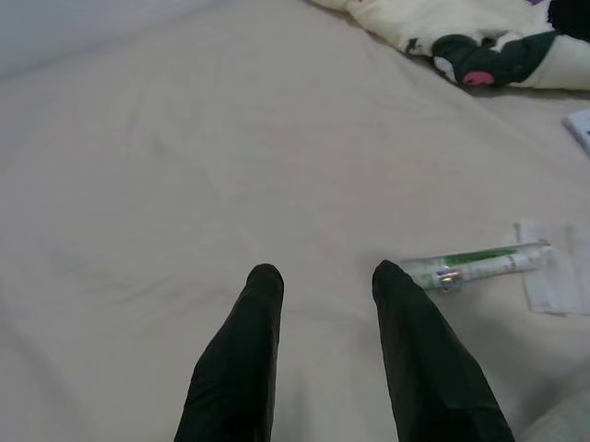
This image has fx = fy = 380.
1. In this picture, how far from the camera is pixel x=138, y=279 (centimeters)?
40 centimeters
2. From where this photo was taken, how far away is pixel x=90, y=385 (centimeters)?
34 centimeters
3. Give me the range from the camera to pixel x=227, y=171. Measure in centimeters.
48 centimeters
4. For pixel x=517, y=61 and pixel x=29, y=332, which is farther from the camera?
pixel x=517, y=61
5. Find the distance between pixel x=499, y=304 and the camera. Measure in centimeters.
35 centimeters
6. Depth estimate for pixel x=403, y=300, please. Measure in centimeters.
8 centimeters
